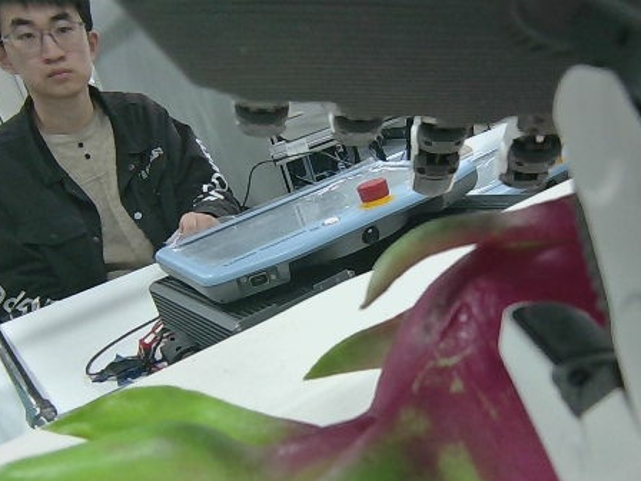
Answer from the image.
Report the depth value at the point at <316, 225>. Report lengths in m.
Estimated at 0.604 m.
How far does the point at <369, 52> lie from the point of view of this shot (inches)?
The camera is 3.5 in from the point at <369, 52>.
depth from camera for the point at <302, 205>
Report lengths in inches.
Looks like 28.5 in.
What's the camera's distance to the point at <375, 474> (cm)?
12.4 cm, roughly.
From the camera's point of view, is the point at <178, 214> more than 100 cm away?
yes
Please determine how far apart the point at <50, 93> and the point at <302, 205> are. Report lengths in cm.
About 82.3 cm, straight-line.
